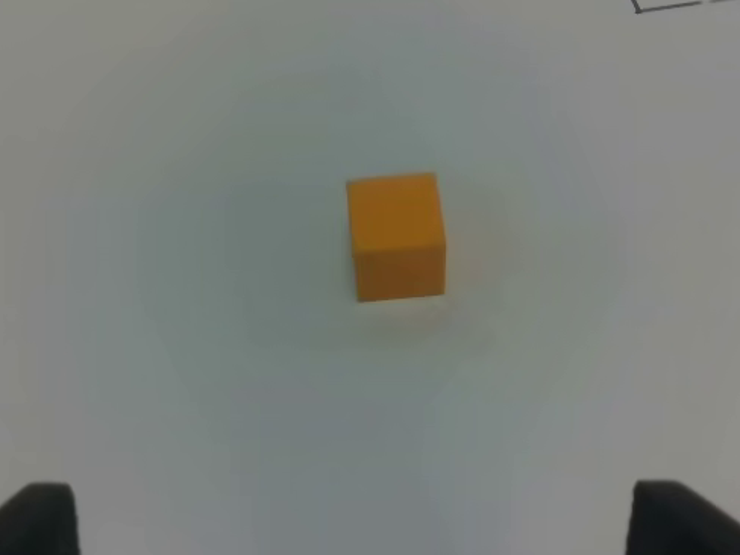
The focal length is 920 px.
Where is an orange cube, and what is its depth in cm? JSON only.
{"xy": [396, 235], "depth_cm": 38.3}
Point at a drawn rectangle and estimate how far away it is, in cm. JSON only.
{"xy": [639, 2], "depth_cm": 51.4}
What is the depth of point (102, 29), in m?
0.520
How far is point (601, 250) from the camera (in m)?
0.431
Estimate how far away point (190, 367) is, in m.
0.408
